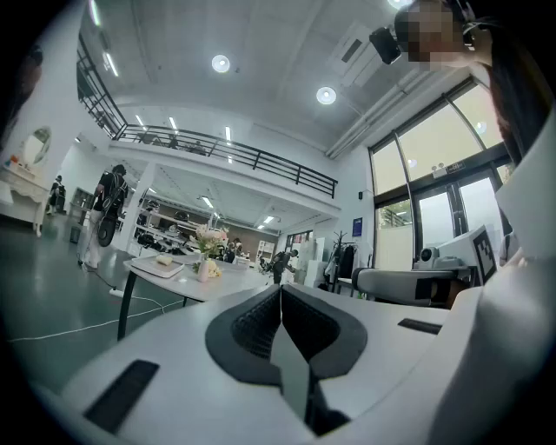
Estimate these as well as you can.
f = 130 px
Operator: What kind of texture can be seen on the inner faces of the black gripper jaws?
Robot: Small raised bumps in a grid
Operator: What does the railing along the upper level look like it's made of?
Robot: Dark painted metal
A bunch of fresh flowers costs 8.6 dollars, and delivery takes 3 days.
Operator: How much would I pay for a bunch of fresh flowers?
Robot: 8.6 dollars
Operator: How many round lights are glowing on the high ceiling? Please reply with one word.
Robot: Two
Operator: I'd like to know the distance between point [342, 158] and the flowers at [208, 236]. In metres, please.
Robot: 4.54 m.
